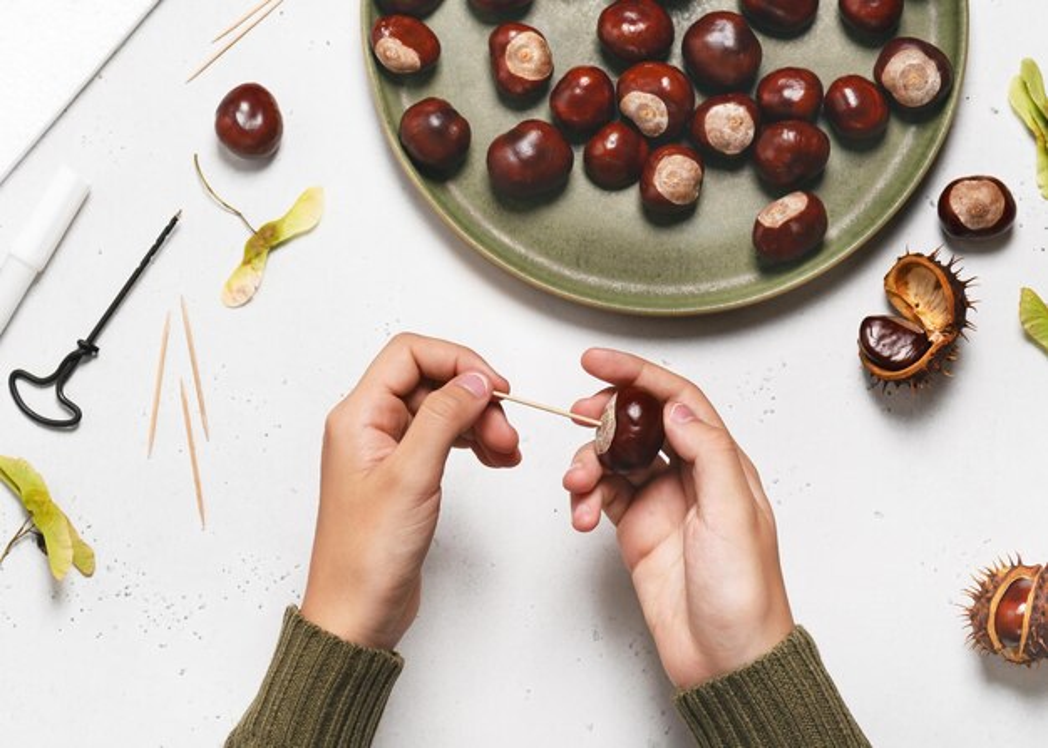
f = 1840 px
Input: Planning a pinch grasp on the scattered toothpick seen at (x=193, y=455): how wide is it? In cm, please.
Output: 0.2 cm
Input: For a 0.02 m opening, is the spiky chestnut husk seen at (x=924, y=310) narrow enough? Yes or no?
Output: no
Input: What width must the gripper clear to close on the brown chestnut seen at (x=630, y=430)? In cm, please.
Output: 3.4 cm
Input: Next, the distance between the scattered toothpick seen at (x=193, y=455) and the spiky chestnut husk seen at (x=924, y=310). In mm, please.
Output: 324 mm
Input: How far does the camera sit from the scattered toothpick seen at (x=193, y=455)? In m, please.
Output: 0.813 m
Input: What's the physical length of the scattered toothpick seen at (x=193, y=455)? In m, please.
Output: 0.066 m
